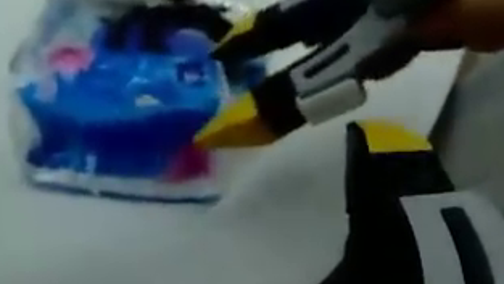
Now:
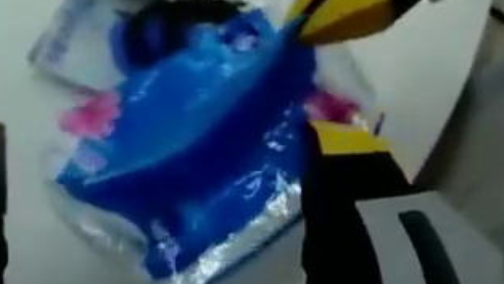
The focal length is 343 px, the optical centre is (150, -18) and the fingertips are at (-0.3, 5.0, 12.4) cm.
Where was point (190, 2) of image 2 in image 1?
[172, 8]
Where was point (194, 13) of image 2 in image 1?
[175, 19]
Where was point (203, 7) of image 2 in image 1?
[185, 12]
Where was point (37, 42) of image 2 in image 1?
[18, 49]
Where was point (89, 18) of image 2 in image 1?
[70, 25]
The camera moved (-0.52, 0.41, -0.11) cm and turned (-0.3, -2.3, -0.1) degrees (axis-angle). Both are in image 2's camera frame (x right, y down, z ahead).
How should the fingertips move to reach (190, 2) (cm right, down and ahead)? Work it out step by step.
Match in image 1: (172, 8)
Lens distortion: small
With the camera's turn undone = (172, 8) rotated by (0.3, 2.3, 0.1) degrees = (186, 6)
Shift in x = 186 − 190 = -4 px, too small to triangulate
Depth by eye ≈ 32.5 cm
Right of the camera = (x − centre x) × depth ÷ focal length = (190 − 150) × 32.5 ÷ 343 = 3.8 cm
Down from the camera = (y − centre y) × depth ÷ focal length = (2 − (-18)) × 32.5 ÷ 343 = 1.9 cm
Offset = (right, down, depth) − fingertips = (3.8, 1.9, 32.5) − (-0.3, 5.0, 12.4) = (4.1, -3.1, 20.1) cm
Between the fingers? no
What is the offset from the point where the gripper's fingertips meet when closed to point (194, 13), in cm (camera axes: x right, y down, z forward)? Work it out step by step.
Match in image 1: (175, 19)
Lens distortion: small
With the camera's turn undone = (175, 19) rotated by (0.3, 2.3, 0.1) degrees = (189, 17)
Shift in x = 189 − 194 = -5 px, too small to triangulate
Depth by eye ≈ 31.8 cm
Right of the camera = (x − centre x) × depth ÷ focal length = (194 − 150) × 31.8 ÷ 343 = 4.1 cm
Down from the camera = (y − centre y) × depth ÷ focal length = (13 − (-18)) × 31.8 ÷ 343 = 2.9 cm
Offset = (right, down, depth) − fingertips = (4.1, 2.9, 31.8) − (-0.3, 5.0, 12.4) = (4.4, -2.1, 19.4) cm
Between the fingers? no
